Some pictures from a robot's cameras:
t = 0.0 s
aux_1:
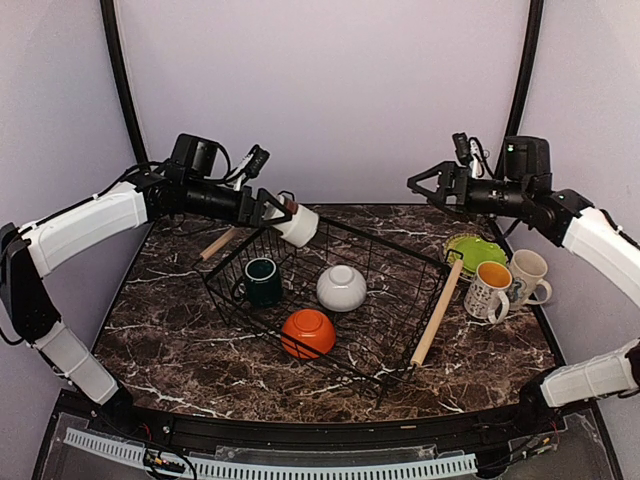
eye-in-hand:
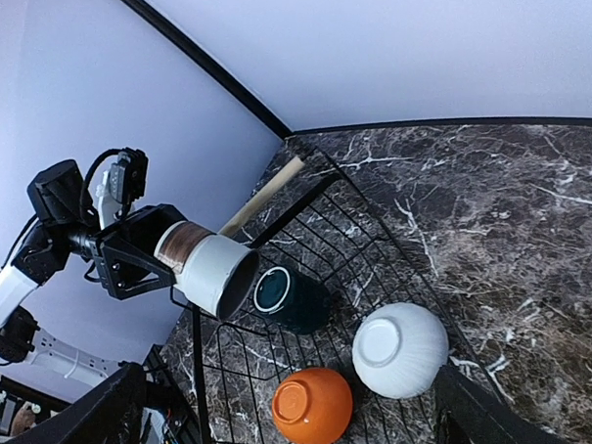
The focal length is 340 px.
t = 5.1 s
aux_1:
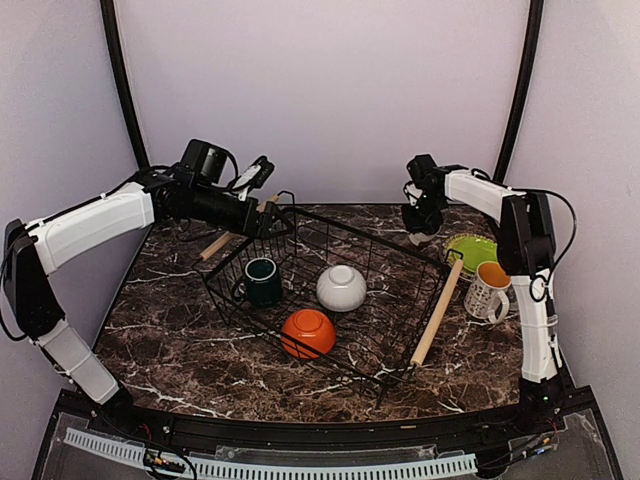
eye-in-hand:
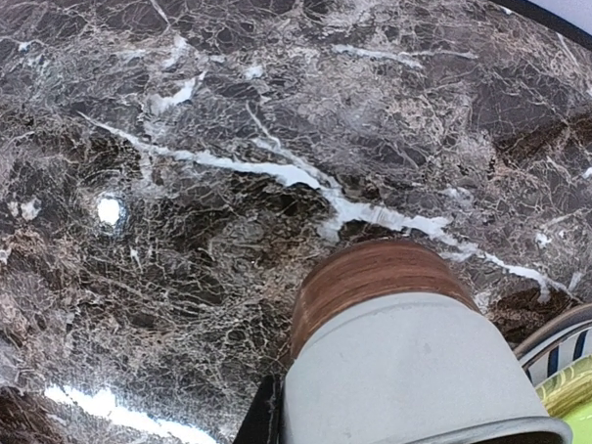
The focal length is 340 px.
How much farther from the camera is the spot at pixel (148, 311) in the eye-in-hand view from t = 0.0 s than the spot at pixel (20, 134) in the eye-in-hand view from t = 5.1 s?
67.2 centimeters
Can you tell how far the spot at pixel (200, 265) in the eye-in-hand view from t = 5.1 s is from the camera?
roughly 14.9 centimeters
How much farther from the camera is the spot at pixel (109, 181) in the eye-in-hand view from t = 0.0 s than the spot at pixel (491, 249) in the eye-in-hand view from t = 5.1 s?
15.1 centimeters
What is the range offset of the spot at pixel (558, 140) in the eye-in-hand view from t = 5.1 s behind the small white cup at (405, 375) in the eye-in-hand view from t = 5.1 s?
roughly 9.6 centimeters
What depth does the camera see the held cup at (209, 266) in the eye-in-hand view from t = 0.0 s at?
roughly 27.9 centimeters
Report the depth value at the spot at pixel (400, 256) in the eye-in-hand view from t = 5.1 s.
roughly 10.1 centimeters
